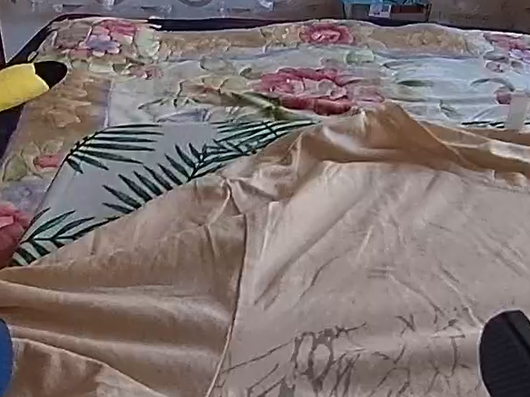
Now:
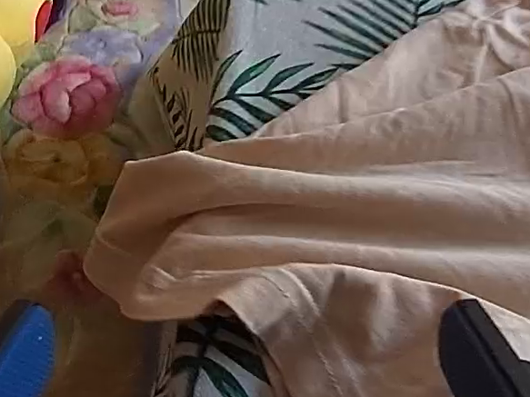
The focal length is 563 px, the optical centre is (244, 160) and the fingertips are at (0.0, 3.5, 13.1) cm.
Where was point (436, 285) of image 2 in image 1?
[90, 359]
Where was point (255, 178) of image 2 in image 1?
[12, 290]
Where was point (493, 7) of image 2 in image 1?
[252, 166]
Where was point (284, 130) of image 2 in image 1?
[46, 262]
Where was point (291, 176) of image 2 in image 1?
[33, 290]
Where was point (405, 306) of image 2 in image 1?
[67, 370]
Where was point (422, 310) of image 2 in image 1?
[78, 373]
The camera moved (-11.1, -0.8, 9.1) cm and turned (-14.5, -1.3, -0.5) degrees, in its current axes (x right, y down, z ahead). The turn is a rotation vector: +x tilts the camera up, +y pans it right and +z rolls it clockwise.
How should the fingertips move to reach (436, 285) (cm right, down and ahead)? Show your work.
Match in image 1: (90, 359)
Lens distortion: too large to triangulate
Depth ≈ 14.1 cm
Right of the camera ≈ 5.1 cm
Down from the camera ≈ 3.3 cm
Offset = (right, down, depth) - fingertips = (5.1, 3.3, 14.1) - (0.0, 3.5, 13.1) = (5.1, -0.2, 1.0) cm
If I closed now, would that point be between the fingertips? no
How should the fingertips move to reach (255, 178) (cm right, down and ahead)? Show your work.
Match in image 1: (12, 290)
Lens distortion: too large to triangulate
Depth ≈ 17.2 cm
Right of the camera = (x - centre x) × depth / focal length = (255 - 244) × 17.2 / 563 = 0.3 cm
Down from the camera = (y - centre y) × depth / focal length = (178 - 160) × 17.2 / 563 = 0.5 cm
Offset = (right, down, depth) - fingertips = (0.3, 0.5, 17.2) - (0.0, 3.5, 13.1) = (0.3, -3.0, 4.1) cm
If I closed now, would that point be between the fingertips? no
